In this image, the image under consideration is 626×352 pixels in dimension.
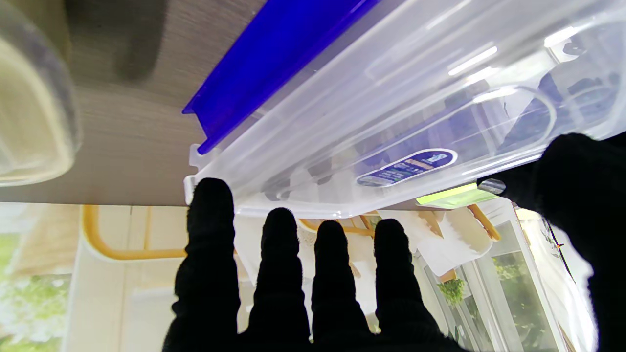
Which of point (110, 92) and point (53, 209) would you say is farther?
point (53, 209)

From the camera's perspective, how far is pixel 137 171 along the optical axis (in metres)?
0.247

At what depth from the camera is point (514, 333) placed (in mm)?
739

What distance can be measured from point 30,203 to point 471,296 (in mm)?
966

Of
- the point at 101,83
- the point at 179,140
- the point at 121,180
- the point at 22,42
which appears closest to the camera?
the point at 22,42

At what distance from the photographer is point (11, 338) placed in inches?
9.59

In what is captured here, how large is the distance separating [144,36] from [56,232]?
0.294m

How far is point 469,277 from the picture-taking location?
32.08 inches

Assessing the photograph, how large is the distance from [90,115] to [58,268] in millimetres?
226

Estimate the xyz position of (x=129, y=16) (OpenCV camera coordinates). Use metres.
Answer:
(-0.081, -0.067, 0.113)

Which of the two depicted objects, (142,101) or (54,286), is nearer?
(142,101)

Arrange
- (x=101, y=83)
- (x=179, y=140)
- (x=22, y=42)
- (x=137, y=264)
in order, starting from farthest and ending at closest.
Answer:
(x=137, y=264) → (x=179, y=140) → (x=101, y=83) → (x=22, y=42)

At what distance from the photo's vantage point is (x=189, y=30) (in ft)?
0.403

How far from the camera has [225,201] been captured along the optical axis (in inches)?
3.47

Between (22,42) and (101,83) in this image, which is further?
(101,83)

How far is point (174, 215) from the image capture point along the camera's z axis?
352 mm

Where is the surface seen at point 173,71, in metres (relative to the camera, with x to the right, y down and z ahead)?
(-0.079, -0.055, 0.144)

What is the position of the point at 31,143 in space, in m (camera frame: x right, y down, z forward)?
(-0.098, -0.010, 0.089)

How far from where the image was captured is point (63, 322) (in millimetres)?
267

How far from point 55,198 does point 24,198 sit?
25mm

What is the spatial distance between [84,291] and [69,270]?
0.089ft

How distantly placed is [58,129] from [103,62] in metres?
0.065

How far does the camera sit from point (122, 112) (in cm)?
16.8
